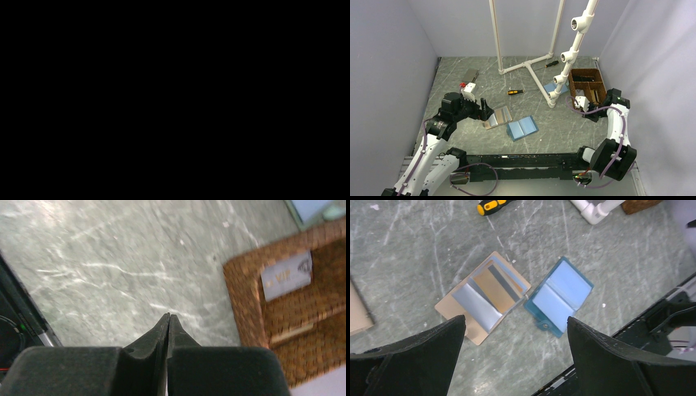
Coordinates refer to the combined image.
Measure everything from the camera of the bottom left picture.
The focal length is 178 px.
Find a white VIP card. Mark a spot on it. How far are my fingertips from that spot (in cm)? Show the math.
Where the fingertips would meet: pixel (169, 319), depth ≈ 14.9 cm
White VIP card: pixel (288, 275), depth ≈ 28.2 cm
Ahead = object depth - fingertip depth = 28.2 - 14.9 = 13.3 cm
Right of the fingertips ≈ 18.6 cm
Down from the fingertips ≈ -5.3 cm
Total distance = √(ahead² + right² + down²) = √(13.3² + 18.6² + (-5.3)²) = 23.5 cm
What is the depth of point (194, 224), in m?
0.241
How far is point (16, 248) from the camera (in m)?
0.211
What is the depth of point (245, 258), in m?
0.230
